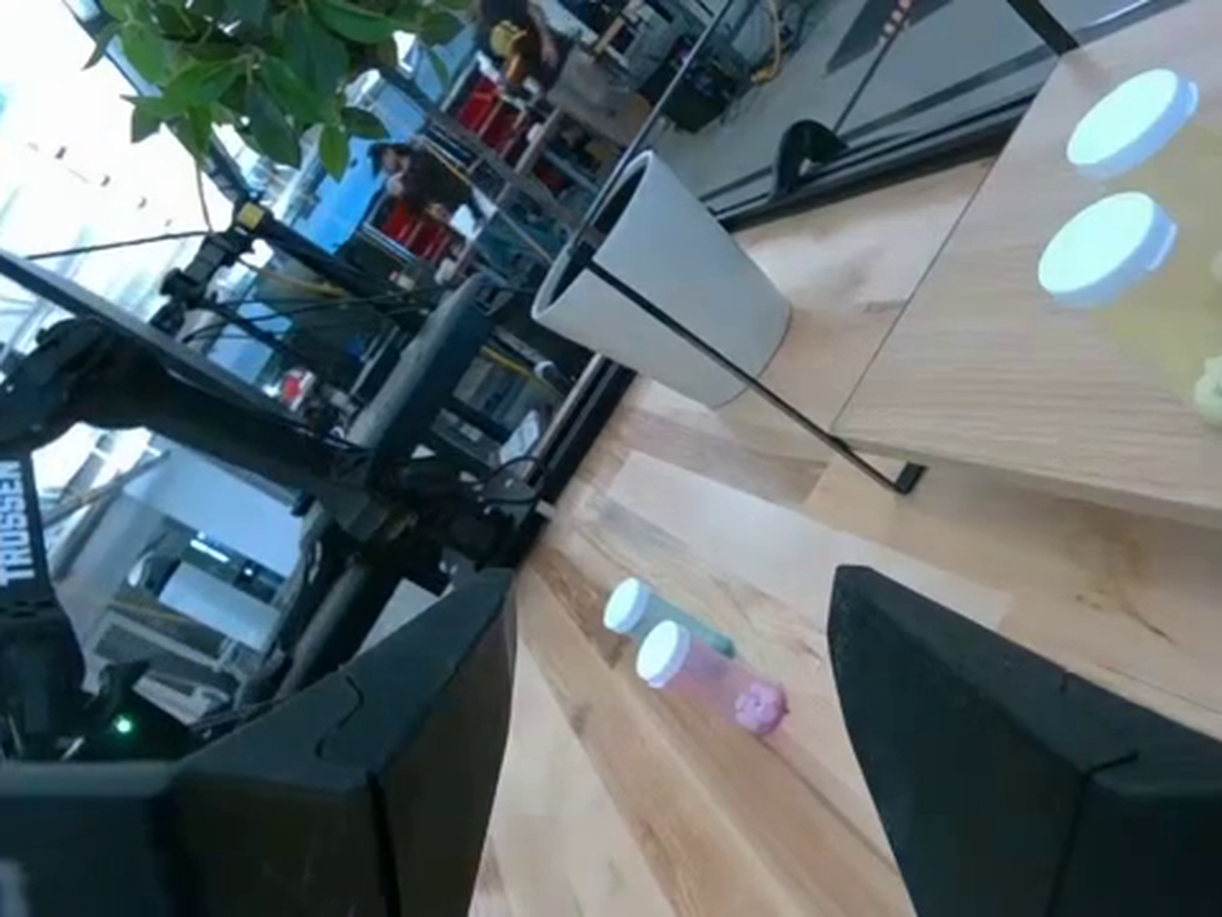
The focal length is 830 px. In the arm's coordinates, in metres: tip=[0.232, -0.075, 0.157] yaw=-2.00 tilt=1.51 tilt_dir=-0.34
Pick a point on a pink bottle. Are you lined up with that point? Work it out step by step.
Pink bottle: pixel (681, 666)
Spot straight below the gripper: right of the image
Gap right in the image ≈ -0.114 m
Gap up in the image ≈ 0.171 m
Image right, in the arm's axes = (cos(yaw), sin(yaw)) = (cos(-2.00), sin(-2.00)) = (-0.416, -0.909)
Image up, in the arm's axes = (-sin(yaw), cos(yaw)) = (0.909, -0.416)
Move = gap right × image right + gap up × image up = -0.114 × (-0.416, -0.909) + 0.171 × (0.909, -0.416) = (0.203, 0.032) m
Target = tip + move = (0.232, -0.075) + (0.203, 0.032) = (0.435, -0.043) m
Length of the move = √(0.203² + 0.032²) = 0.206 m
Lined up (within 0.02 m)? 0.206 ≥ 0.02, so no
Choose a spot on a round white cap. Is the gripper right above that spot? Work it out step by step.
Round white cap: pixel (1111, 243)
Spot straight below the gripper: right of the image
Gap right in the image ≈ 0.082 m, after correcting for the viewing angle (in raw pixels, the point is left of the landing spot)
Gap up in the image ≈ 0.094 m
Image right, in the arm's axes = (cos(yaw), sin(yaw)) = (cos(-2.00), sin(-2.00)) = (-0.416, -0.909)
Image up, in the arm's axes = (-sin(yaw), cos(yaw)) = (0.909, -0.416)
Move = gap right × image right + gap up × image up = 0.082 × (-0.416, -0.909) + 0.094 × (0.909, -0.416) = (0.051, -0.114) m
Target = tip + move = (0.232, -0.075) + (0.051, -0.114) = (0.283, -0.189) m
Length of the move = √(0.051² + (-0.114)²) = 0.125 m
Lined up (within 0.02 m)? 0.125 ≥ 0.02, so no
